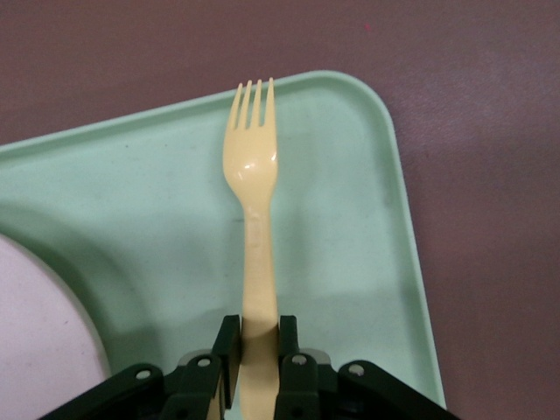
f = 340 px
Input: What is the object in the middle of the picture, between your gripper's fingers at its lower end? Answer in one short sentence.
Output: It is a pale yellow fork.
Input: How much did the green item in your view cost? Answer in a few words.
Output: I can't tell from a photo.
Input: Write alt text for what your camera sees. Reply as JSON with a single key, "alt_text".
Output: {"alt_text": "A robot gripper at a pale yellow fork above a light green tray on a brownish surface, with part of a pale round item at the left."}
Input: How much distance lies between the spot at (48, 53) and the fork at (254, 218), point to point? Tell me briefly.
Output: Around 14.2cm.
